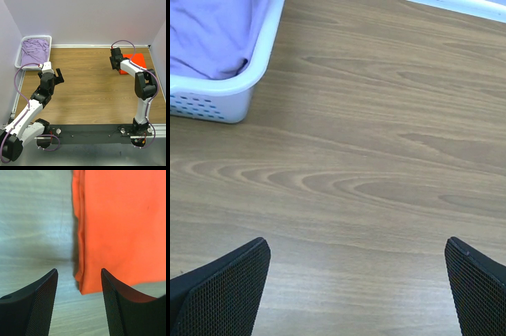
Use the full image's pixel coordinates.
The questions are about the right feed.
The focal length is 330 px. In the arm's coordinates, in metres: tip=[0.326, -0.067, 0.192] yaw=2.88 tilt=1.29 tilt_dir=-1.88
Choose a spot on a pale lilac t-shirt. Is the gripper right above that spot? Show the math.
Pale lilac t-shirt: pixel (183, 33)
Spot straight below the gripper: (331, 295)
Gap right in the image ≈ -0.163 m
Gap up in the image ≈ 0.240 m
Image right, in the arm's axes = (cos(yaw), sin(yaw)) = (cos(2.88), sin(2.88)) = (-0.966, 0.259)
Image up, in the arm's axes = (-sin(yaw), cos(yaw)) = (-0.259, -0.966)
Move = gap right × image right + gap up × image up = -0.163 × (-0.966, 0.259) + 0.240 × (-0.259, -0.966) = (0.095, -0.274) m
Goal = tip + move = (0.326, -0.067) + (0.095, -0.274) = (0.421, -0.341) m
Distance to move = √(0.095² + (-0.274)²) = 0.290 m
Lined up (within 0.02 m)? 0.290 ≥ 0.02, so no
